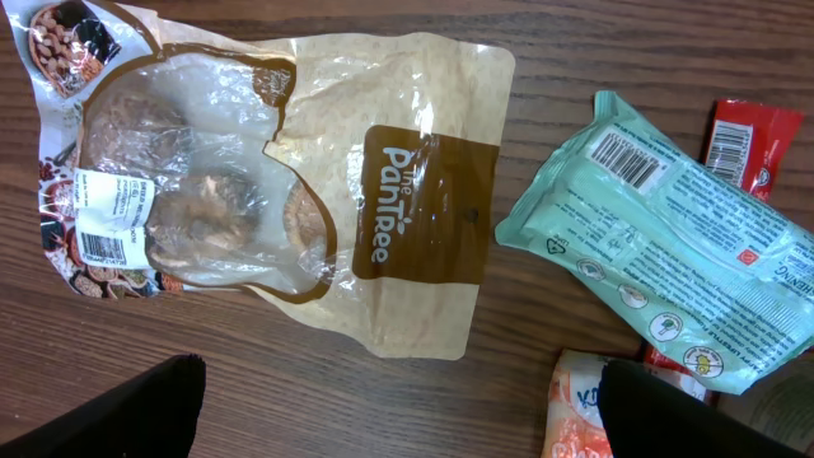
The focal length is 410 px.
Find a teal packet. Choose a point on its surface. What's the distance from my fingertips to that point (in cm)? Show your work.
Where the fingertips would meet: at (402, 378), depth ≈ 9.5 cm
Teal packet: at (660, 242), depth ≈ 16.9 cm
Forward = object depth − fingertip depth = 16.9 − 9.5 = 7.4 cm
Right of the fingertips ≈ 10.7 cm
Down from the fingertips ≈ -2.9 cm
Distance = √(forward² + right² + down²) = √(7.4² + 10.7² + (-2.9)²) = 13.3 cm
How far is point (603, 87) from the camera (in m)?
0.188
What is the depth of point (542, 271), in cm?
20.5
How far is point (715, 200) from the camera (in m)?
0.161
